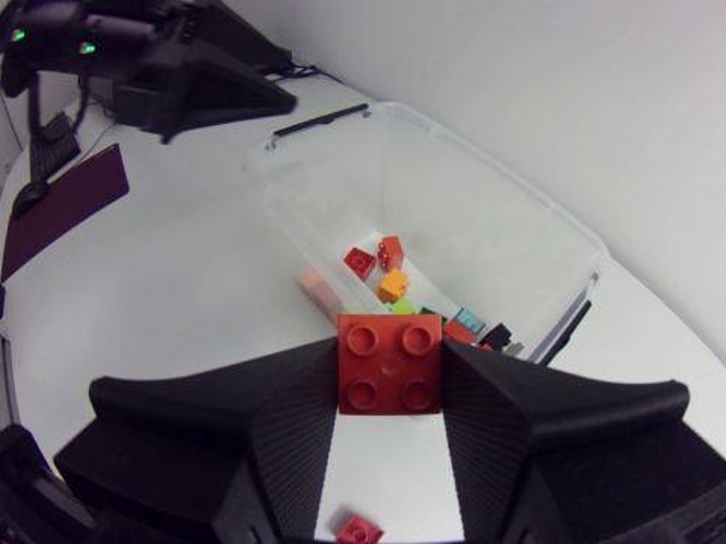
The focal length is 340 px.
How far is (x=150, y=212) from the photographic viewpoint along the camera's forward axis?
0.48 m

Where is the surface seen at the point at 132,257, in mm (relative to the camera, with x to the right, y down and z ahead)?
(-341, -16, 425)

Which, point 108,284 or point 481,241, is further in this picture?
point 108,284

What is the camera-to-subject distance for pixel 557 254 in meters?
0.26

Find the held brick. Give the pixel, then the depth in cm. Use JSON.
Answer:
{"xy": [389, 363], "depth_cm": 10.2}

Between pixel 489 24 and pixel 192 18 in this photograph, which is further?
pixel 489 24

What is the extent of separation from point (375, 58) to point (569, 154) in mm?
474

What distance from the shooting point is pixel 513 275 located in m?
0.31

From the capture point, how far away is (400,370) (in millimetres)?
102

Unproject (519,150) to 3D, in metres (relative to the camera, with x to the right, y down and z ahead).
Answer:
(0.268, -0.210, 0.524)

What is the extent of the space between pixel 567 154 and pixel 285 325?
484 millimetres

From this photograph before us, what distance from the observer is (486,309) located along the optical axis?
0.36m

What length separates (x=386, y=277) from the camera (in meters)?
0.38

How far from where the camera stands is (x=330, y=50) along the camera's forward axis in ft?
2.50

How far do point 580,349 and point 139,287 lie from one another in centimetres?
57.7

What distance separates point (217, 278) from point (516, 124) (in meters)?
0.52

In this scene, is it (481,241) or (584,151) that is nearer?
(481,241)

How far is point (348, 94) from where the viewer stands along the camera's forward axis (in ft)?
2.45
